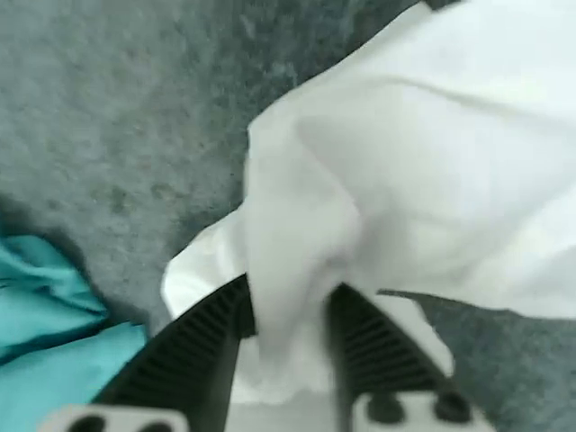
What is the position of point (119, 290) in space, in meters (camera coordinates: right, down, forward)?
(-0.084, 0.041, 0.216)

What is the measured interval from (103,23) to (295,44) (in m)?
0.07

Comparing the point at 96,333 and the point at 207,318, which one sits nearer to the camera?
the point at 207,318

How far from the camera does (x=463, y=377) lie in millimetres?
223

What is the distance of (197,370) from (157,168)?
0.12 meters

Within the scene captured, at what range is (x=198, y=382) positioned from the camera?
0.292 feet

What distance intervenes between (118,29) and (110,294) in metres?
0.13

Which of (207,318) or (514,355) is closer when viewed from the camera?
(207,318)

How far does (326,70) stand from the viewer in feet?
0.54

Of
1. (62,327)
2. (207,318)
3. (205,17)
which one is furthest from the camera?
(62,327)

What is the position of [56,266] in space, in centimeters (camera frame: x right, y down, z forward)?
(-11.2, 2.7, 20.7)

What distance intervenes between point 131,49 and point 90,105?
0.03m

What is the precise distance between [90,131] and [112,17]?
0.05m

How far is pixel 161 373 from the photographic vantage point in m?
0.09

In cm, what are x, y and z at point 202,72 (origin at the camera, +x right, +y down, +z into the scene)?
(-3.2, -5.7, 16.8)

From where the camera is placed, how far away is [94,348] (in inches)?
8.88

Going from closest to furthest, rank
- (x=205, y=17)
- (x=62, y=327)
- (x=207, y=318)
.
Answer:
(x=207, y=318), (x=205, y=17), (x=62, y=327)

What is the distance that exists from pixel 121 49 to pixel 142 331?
14.2 centimetres

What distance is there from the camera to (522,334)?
211 mm

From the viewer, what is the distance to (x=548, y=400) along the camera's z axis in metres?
0.23

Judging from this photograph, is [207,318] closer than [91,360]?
Yes

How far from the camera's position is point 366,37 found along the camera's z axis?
16.0 cm

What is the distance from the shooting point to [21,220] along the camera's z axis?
0.20m
